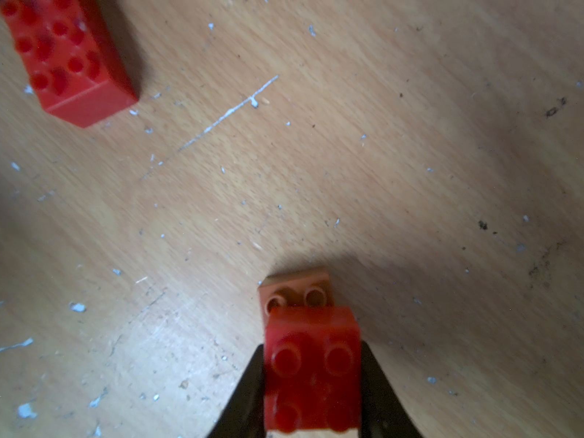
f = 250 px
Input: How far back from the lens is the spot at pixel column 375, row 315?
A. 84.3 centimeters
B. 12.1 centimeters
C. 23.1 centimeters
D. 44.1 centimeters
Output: B
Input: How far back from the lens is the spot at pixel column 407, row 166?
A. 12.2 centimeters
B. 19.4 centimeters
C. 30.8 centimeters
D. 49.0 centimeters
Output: A
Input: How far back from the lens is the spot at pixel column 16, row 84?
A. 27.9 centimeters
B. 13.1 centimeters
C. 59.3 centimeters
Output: B
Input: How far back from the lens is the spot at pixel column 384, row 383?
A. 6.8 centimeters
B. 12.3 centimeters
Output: A
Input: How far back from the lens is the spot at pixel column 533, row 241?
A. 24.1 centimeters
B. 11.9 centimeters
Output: B
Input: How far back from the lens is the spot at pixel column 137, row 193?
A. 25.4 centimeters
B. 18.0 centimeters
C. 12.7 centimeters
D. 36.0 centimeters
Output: C
